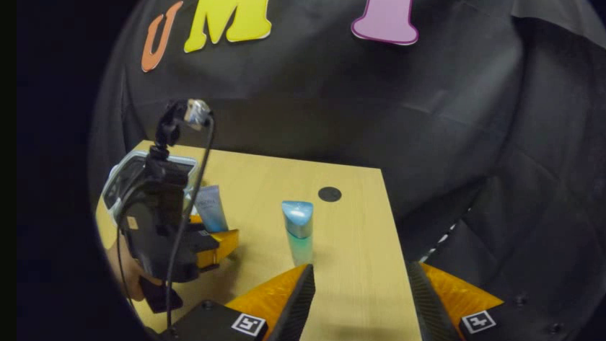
Report the depth value at pixel column 287, row 106. I need it in millimetres. No need to be exact. Just the number.
646
pixel column 387, row 318 further from lens than pixel column 506, row 192
no
Pixel column 408, row 24 is how far from the camera (millimetres)? No need to be exact. Just the number.
441
How far away from the viewer does pixel column 351, row 69 sit (millimetres)? No need to be exact. Just the number.
552
Depth reading at pixel column 537, row 189 (millimetres)? No need to be exact. Just the number.
426
